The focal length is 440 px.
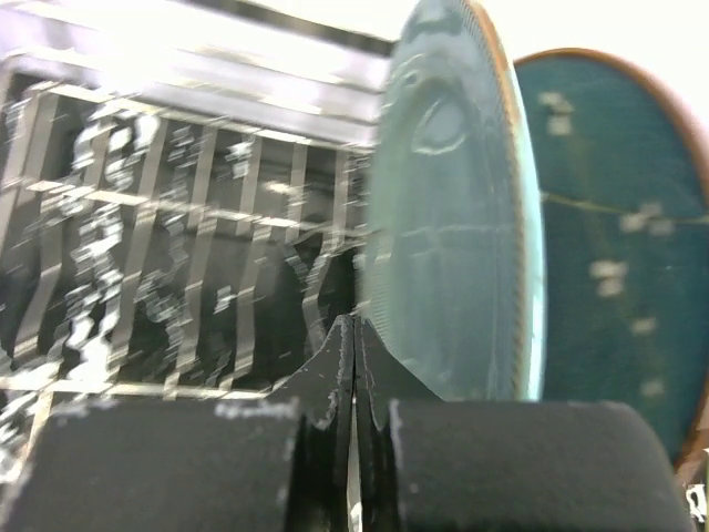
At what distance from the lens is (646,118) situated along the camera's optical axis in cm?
12.9

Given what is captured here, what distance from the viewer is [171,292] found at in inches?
10.84

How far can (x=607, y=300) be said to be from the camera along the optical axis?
126 mm

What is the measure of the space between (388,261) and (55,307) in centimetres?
20.0

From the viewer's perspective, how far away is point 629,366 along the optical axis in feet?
0.39

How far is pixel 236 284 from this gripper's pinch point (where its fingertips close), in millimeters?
161

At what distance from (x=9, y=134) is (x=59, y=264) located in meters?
0.09

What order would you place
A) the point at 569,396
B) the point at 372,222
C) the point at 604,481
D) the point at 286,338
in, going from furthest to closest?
the point at 286,338, the point at 372,222, the point at 569,396, the point at 604,481

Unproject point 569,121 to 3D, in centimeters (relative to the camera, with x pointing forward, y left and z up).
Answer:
(14.8, -7.2, 5.1)

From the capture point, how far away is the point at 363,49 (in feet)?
0.76

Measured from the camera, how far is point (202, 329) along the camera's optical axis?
10.88 inches

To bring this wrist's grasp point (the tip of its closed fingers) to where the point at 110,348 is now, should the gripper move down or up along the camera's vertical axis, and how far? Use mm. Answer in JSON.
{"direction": "down", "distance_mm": 27}

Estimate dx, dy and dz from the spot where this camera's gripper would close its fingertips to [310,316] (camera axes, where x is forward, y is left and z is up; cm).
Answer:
(14.9, 3.1, -1.2)

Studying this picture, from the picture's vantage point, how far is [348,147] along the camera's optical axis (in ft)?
1.08

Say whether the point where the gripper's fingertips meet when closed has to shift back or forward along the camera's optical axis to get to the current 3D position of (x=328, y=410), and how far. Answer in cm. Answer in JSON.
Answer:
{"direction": "back", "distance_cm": 7.6}

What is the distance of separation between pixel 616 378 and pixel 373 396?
0.260ft

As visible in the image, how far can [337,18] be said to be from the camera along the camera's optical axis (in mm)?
215

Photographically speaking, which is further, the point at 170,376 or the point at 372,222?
the point at 170,376

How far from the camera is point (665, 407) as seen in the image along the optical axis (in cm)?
11.0

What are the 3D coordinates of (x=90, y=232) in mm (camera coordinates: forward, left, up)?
(268, 168, 24)

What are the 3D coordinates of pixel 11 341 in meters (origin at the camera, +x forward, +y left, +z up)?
(0.245, 0.198, -0.041)

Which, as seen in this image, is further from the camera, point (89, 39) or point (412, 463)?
point (89, 39)

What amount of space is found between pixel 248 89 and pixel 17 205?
157mm

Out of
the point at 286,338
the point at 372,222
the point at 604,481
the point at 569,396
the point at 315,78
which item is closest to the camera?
the point at 604,481

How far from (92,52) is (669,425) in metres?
0.32

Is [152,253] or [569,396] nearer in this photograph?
[569,396]

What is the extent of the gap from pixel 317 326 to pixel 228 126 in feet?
0.50
